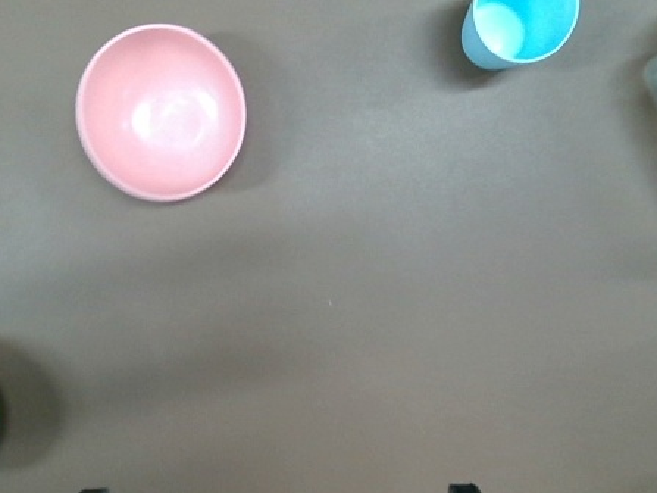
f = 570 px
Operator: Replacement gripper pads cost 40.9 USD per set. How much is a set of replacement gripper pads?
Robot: A set of replacement gripper pads costs 40.9 USD.
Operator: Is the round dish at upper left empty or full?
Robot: Empty.
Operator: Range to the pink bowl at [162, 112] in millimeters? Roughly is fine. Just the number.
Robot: 494
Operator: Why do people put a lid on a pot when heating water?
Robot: A lid traps heat and steam, so the water boils faster.
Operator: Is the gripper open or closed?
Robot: It looks open, with two dark tips set well apart at the bottom edge.
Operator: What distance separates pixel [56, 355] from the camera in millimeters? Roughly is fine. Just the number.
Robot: 530
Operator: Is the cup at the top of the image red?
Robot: No, it's blue.
